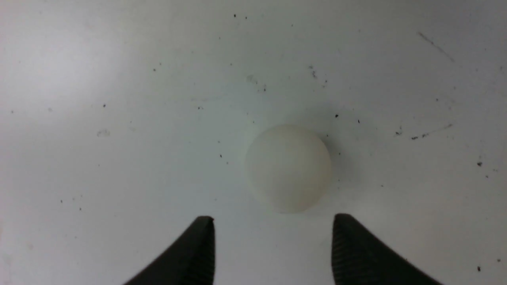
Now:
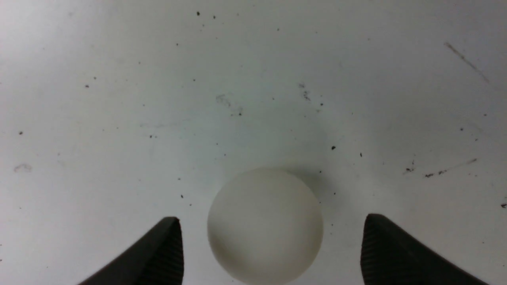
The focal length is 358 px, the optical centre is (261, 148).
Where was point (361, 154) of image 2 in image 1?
[359, 121]
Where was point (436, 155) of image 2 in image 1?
[418, 121]
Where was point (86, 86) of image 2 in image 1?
[154, 70]
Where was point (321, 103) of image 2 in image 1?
[326, 80]
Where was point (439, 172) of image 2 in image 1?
[423, 135]
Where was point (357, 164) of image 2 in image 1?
[356, 128]
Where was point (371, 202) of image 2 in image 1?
[369, 161]
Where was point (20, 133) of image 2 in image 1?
[104, 105]
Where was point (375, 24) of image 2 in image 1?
[363, 22]
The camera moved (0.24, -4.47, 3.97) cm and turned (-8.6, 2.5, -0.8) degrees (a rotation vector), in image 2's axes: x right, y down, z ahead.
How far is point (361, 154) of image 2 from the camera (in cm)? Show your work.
Match in image 1: (359, 121)
Lens distortion: small
Corrected for the turn = (359, 121) rotated by (8.6, -2.5, 0.8) degrees = (345, 68)
Shift in y = 68 - 154 = -86 px
Pixels from centre = 68 - 148 = -80 px
Depth = (focal length * move down - pixels from centre * move ahead) / shift = (358 * (-4.47) - (-80) * 3.97) / (-86) = (-1600.26 - (-317.6)) / (-86) = -1282.66 / (-86) = 14.9 cm
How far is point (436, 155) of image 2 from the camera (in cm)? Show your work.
Match in image 1: (418, 121)
Lens distortion: small
Corrected for the turn = (418, 121) rotated by (8.6, -2.5, 0.8) degrees = (404, 69)
Shift in y = 69 - 155 = -86 px
Pixels from centre = 69 - 148 = -79 px
Depth = (focal length * move down - pixels from centre * move ahead) / shift = (358 * (-4.47) - (-79) * 3.97) / (-86) = (-1600.26 - (-313.63)) / (-86) = -1286.63 / (-86) = 15.0 cm
